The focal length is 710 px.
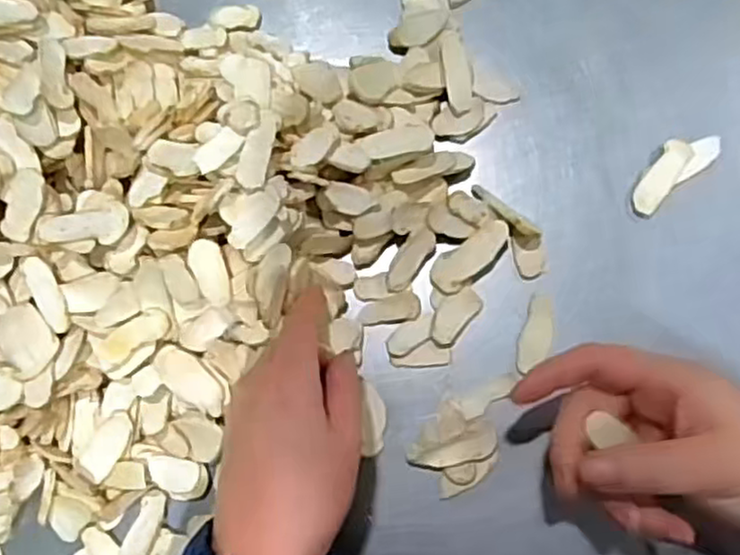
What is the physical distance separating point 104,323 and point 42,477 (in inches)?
3.96

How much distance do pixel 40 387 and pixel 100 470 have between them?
58 millimetres

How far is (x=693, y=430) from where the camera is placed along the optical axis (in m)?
0.300

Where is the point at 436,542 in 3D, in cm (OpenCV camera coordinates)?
(3.6, 14.7, 38.7)

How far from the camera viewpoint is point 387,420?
39.7cm

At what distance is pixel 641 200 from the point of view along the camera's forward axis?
404 mm

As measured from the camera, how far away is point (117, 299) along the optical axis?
0.381 metres

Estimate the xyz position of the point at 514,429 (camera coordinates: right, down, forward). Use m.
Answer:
(0.079, 0.083, 0.390)

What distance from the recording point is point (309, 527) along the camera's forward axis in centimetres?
30.3

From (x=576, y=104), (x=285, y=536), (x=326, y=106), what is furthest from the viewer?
(x=576, y=104)

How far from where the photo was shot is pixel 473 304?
0.402 m

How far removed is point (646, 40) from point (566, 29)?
0.045m

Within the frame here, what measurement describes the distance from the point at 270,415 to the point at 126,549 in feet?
0.511

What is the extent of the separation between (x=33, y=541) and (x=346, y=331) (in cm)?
22.3

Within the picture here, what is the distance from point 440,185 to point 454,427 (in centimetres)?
13.5

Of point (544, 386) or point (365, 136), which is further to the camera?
point (365, 136)

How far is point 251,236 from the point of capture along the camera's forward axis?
1.186 feet

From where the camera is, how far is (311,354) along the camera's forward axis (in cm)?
33.3

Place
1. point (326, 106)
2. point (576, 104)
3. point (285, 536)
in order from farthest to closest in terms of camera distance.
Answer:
point (576, 104) → point (326, 106) → point (285, 536)

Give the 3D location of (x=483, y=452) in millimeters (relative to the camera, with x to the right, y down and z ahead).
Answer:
(61, 95, 383)

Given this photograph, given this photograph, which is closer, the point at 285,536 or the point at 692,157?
the point at 285,536

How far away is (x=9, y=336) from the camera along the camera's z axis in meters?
0.371

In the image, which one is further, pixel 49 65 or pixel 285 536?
pixel 49 65
